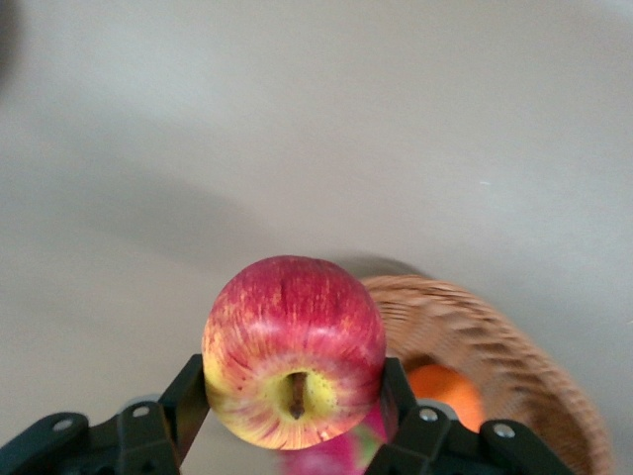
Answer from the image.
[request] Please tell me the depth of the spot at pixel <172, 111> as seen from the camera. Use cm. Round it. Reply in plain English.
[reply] Seen from the camera, the spot at pixel <172, 111> lies at a depth of 36 centimeters.
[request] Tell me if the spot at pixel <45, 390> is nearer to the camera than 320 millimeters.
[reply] no
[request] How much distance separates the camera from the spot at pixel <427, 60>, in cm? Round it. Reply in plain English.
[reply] From where the picture was taken, the spot at pixel <427, 60> is about 35 centimeters away.
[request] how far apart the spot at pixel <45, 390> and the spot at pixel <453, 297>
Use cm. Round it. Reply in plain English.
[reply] The straight-line distance between the spot at pixel <45, 390> and the spot at pixel <453, 297> is 45 centimeters.
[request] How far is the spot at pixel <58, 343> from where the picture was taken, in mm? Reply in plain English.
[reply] The depth of the spot at pixel <58, 343> is 413 millimeters.
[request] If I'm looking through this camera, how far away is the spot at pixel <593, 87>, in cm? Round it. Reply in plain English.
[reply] The range from the camera to the spot at pixel <593, 87> is 34 centimeters.
